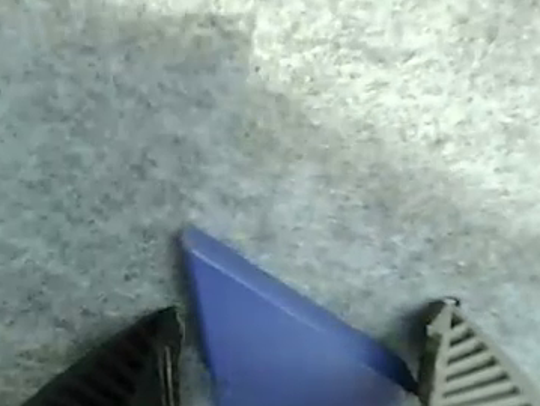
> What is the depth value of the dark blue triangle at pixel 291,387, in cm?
Approximately 11.6 centimetres.
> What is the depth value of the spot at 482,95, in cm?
Approximately 10.6 centimetres.
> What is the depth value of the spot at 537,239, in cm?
Approximately 11.6 centimetres.
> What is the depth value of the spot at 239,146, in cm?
Approximately 10.6 centimetres.
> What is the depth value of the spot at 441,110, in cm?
Approximately 10.6 centimetres.
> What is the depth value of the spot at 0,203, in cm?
Approximately 10.7 centimetres.
